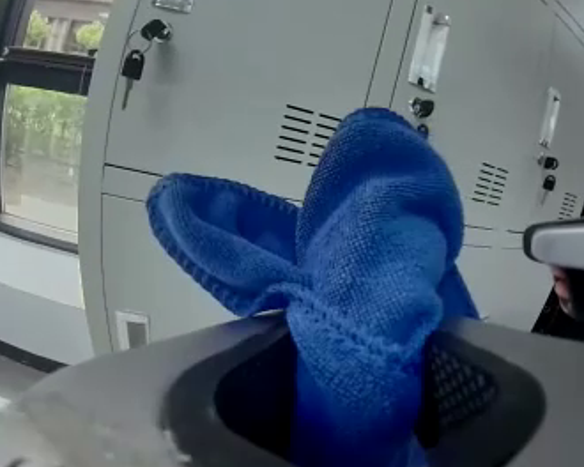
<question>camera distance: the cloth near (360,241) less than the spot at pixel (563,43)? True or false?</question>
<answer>true</answer>
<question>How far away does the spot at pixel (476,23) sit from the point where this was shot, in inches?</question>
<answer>8.9 in</answer>
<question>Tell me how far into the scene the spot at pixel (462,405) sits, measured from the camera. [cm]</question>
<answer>7.0 cm</answer>
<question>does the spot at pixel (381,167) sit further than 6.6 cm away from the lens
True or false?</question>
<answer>true</answer>
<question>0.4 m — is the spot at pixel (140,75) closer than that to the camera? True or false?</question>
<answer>true</answer>
